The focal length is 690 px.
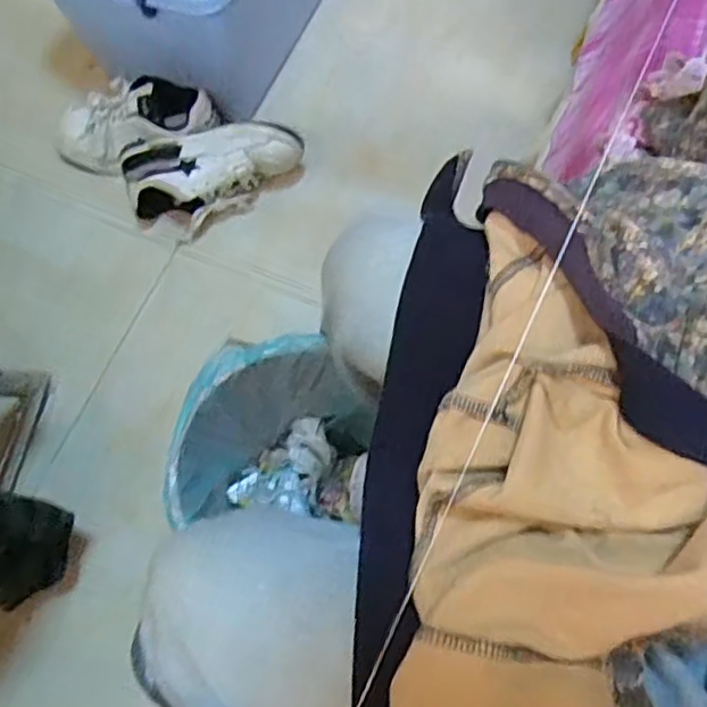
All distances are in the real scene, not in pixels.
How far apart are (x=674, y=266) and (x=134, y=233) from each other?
2.744 feet

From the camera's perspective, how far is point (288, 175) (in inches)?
41.94

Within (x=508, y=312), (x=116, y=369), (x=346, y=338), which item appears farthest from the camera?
(x=116, y=369)

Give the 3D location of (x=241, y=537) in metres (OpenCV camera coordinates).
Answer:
(-0.066, 0.108, 0.408)

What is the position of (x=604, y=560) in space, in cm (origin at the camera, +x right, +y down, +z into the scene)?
(12.3, 10.2, 34.0)

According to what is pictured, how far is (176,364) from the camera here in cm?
104.5

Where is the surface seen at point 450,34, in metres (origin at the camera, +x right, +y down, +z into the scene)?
(0.164, -0.540, 1.176)

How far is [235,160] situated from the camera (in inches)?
39.22

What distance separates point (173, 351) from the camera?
104.6cm

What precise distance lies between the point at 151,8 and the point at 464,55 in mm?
545

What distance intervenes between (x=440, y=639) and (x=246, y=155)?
32.14 inches

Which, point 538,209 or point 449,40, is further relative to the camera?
point 449,40

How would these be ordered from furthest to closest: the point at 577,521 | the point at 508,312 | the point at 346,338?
the point at 346,338
the point at 508,312
the point at 577,521

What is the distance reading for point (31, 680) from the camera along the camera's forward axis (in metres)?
0.910

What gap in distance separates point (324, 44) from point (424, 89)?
0.183m

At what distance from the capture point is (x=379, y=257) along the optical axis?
1.461ft

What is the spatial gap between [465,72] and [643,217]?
841 millimetres

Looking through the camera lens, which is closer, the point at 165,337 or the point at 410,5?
the point at 165,337

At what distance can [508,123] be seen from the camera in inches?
46.77

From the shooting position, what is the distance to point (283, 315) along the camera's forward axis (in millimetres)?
1035

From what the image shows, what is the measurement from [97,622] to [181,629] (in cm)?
66.8

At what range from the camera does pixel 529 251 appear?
41.4cm

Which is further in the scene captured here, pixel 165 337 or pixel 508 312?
pixel 165 337
